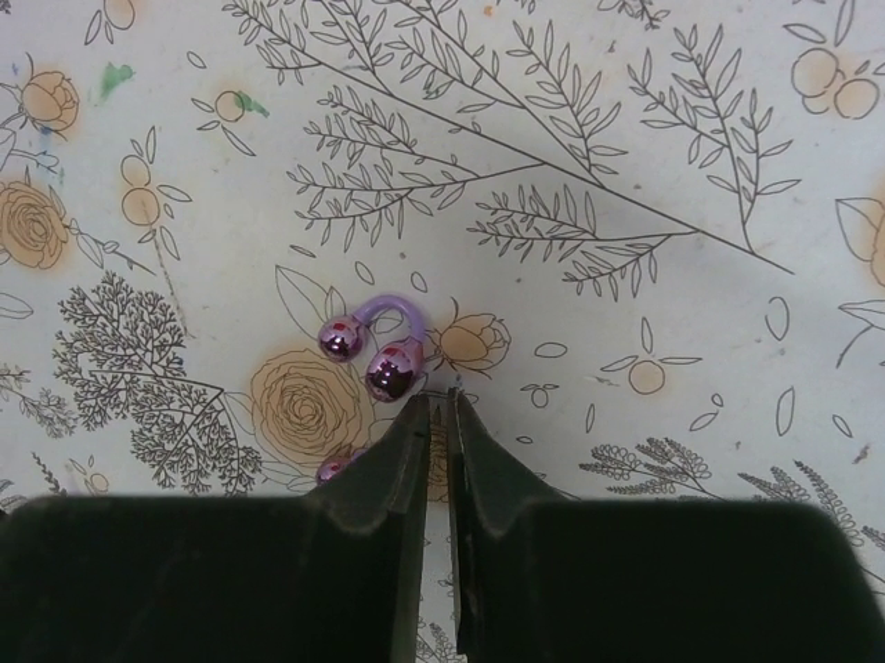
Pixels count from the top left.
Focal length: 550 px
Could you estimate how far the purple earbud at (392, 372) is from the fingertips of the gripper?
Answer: 0.018 m
